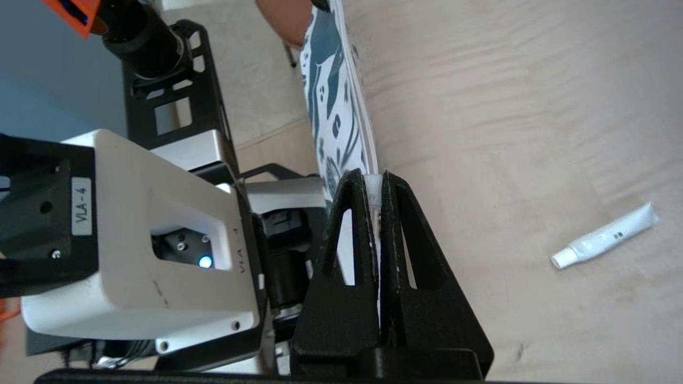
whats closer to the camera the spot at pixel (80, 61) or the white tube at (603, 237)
white tube at (603, 237)
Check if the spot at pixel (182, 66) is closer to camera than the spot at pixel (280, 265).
yes
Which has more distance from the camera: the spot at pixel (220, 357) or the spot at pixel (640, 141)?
spot at pixel (220, 357)
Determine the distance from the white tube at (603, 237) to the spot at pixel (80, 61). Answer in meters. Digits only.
1.10
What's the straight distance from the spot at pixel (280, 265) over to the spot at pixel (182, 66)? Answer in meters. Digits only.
0.51
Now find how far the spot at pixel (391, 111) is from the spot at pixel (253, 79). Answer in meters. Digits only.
1.22
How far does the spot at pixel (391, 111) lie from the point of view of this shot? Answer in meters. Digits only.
0.28
